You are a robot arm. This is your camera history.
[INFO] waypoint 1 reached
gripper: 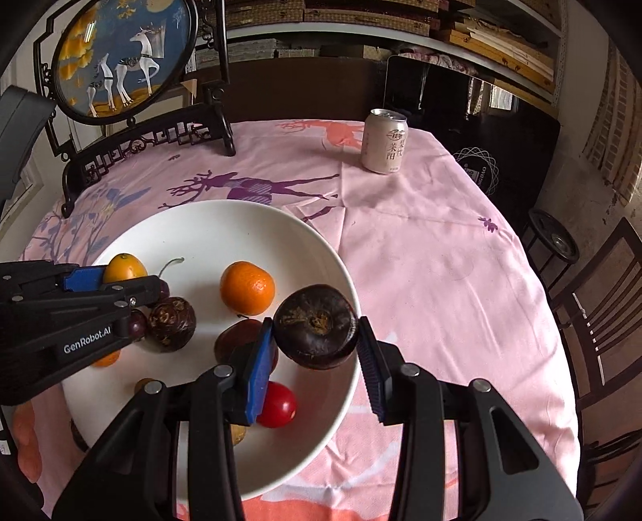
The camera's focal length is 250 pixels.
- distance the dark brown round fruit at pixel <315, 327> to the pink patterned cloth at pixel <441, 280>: 0.16 metres
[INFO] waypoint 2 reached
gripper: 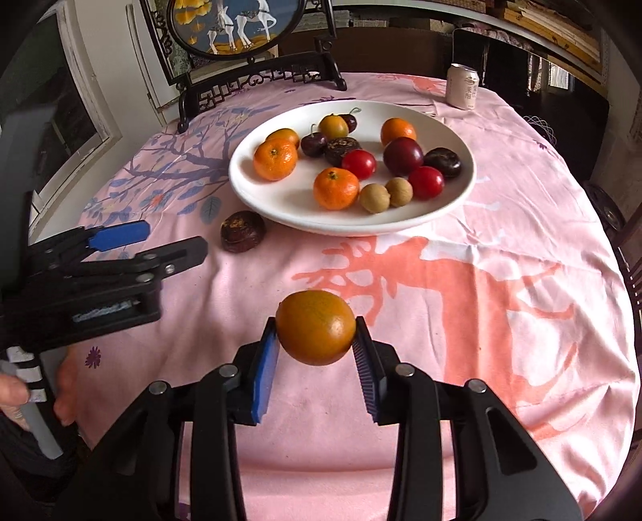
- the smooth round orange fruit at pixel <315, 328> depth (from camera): 0.10 metres
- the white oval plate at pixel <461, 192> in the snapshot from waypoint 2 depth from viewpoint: 0.17 metres
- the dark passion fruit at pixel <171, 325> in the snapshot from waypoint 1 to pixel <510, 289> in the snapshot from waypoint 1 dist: 0.31 metres
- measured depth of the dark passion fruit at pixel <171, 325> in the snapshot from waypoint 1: 0.15 metres
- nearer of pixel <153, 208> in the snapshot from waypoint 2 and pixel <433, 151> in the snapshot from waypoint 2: pixel <433, 151> in the snapshot from waypoint 2
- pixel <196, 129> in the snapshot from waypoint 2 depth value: 0.42 metres
